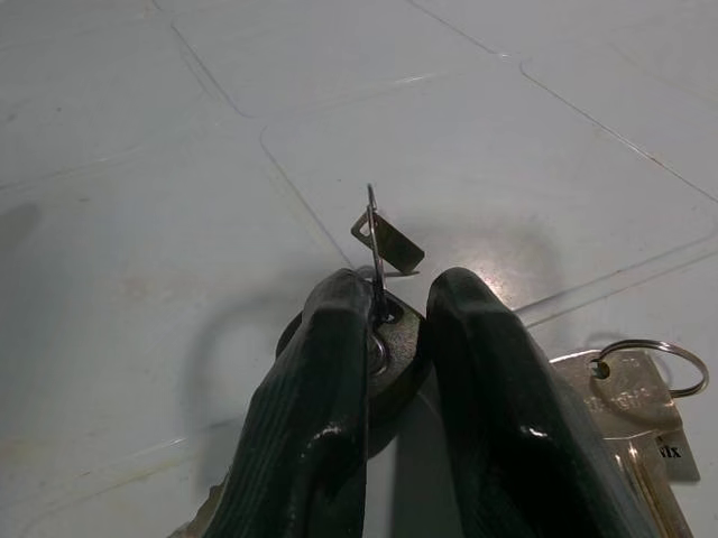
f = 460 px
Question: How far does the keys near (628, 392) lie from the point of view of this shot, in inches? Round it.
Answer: 4 inches

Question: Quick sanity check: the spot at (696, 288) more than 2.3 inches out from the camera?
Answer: yep

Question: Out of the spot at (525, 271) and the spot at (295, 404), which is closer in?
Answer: the spot at (295, 404)

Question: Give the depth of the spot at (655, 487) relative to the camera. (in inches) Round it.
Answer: 3 inches

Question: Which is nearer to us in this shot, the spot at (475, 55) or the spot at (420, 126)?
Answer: the spot at (420, 126)

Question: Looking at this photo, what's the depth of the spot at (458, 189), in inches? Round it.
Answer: 6 inches

